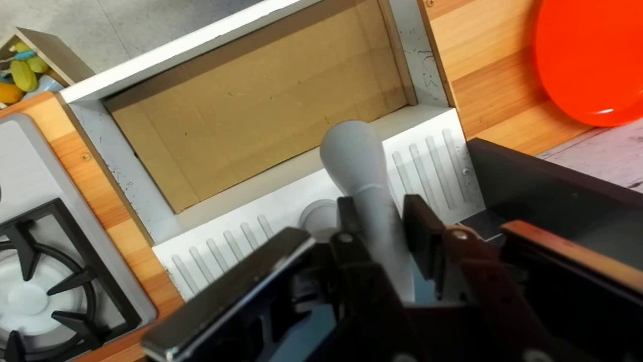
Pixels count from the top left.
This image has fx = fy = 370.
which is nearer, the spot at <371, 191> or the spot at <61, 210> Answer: The spot at <371, 191>.
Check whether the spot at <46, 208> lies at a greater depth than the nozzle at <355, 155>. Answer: Yes.
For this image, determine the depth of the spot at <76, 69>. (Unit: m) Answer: ~0.758 m.
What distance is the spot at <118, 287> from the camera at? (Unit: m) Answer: ~0.342 m.
